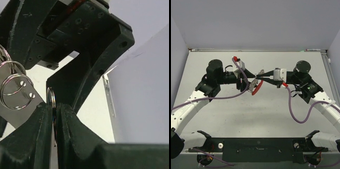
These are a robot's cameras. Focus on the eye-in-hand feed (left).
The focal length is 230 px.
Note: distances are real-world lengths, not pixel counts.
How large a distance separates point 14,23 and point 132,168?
0.440 ft

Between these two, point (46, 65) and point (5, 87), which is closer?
point (5, 87)

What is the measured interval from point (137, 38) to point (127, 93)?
21.2cm

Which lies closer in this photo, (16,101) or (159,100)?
(16,101)

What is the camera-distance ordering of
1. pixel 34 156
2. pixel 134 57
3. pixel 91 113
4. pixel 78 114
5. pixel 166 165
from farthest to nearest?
pixel 134 57
pixel 91 113
pixel 78 114
pixel 34 156
pixel 166 165

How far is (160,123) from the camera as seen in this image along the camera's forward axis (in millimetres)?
726

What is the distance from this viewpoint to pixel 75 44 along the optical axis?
20.2 centimetres

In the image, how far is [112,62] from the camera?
20.3 cm

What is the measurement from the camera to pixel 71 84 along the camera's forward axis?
0.207 meters

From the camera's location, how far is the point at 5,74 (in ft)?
0.467

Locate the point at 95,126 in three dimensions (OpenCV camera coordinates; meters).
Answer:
(0.034, 0.139, 0.753)

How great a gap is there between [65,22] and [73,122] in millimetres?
96

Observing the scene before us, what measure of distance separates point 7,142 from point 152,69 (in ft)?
2.603

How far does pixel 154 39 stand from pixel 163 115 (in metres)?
0.297

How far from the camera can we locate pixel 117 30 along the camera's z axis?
188 millimetres

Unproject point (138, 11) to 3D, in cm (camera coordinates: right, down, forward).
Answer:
(17.8, -24.7, 77.6)

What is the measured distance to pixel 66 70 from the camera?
0.718 ft

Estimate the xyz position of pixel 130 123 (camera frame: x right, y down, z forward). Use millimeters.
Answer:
(159, 138, 821)

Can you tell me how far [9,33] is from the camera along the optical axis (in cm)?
15.1

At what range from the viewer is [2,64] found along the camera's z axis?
0.139 meters

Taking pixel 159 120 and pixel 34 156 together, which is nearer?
pixel 34 156

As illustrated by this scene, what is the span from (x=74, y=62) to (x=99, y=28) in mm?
42

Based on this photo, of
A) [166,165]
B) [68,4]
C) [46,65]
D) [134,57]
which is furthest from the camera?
[134,57]
